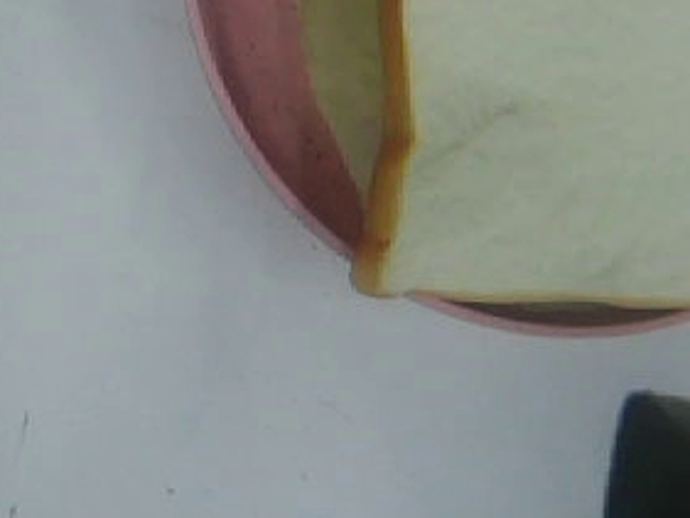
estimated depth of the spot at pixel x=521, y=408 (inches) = 14.1
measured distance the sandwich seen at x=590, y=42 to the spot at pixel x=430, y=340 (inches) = 3.8
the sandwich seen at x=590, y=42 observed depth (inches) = 12.0
